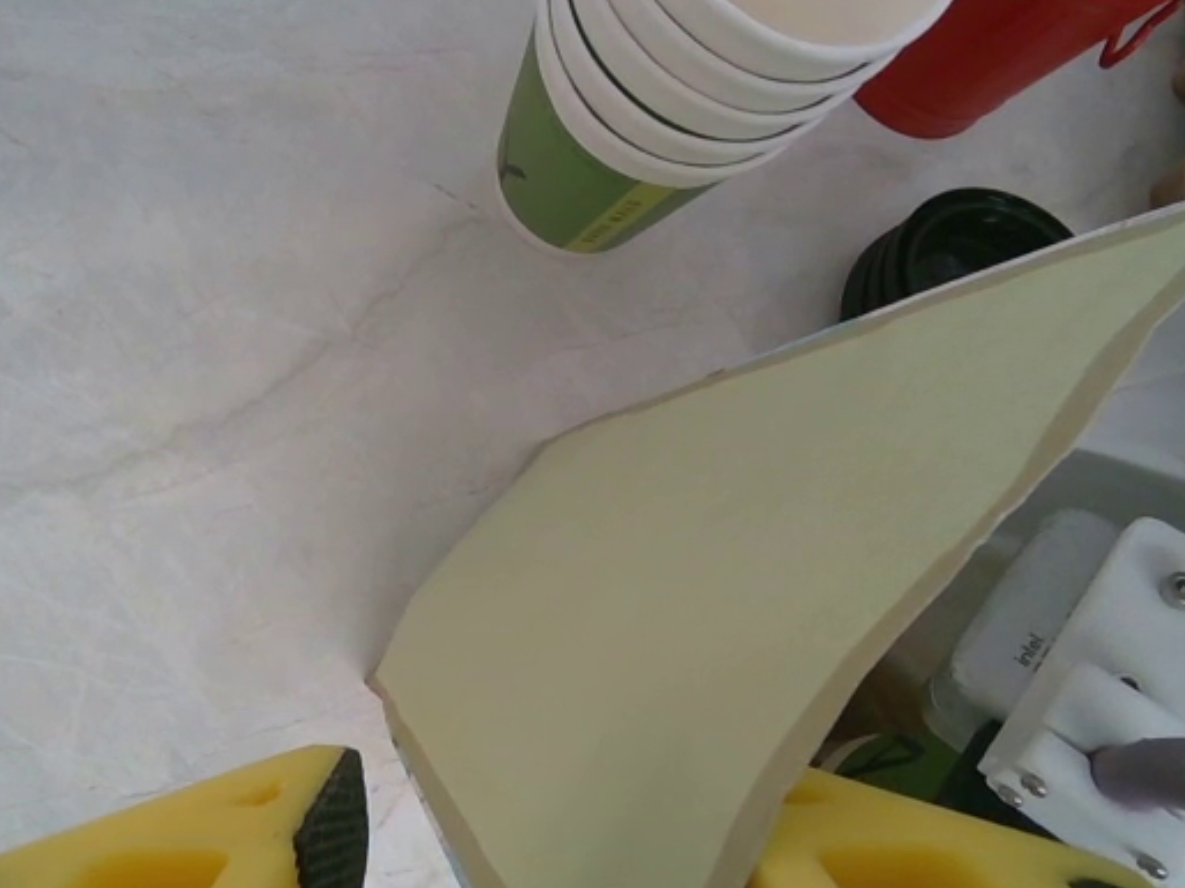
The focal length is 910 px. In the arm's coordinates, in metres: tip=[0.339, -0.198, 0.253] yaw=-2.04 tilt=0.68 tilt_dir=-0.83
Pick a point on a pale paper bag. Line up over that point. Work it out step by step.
Pale paper bag: pixel (794, 561)
Spot straight below the gripper: (329, 668)
Offset right in the image ~ 0.025 m
Offset up in the image ~ 0.023 m
Image right, in the arm's axes = (cos(yaw), sin(yaw)) = (cos(-2.04), sin(-2.04)) = (-0.452, -0.892)
Image up, in the arm's axes = (-sin(yaw), cos(yaw)) = (0.892, -0.452)
Move = offset right * image right + offset up * image up = 0.025 * (-0.452, -0.892) + 0.023 * (0.892, -0.452) = (0.009, -0.033) m
Goal = tip + move = (0.339, -0.198) + (0.009, -0.033) = (0.348, -0.231) m
Length of the move = sqrt(0.009**2 + (-0.033)**2) = 0.034 m
Lined up before moving (within 0.02 m)? 0.034 >= 0.02, so no
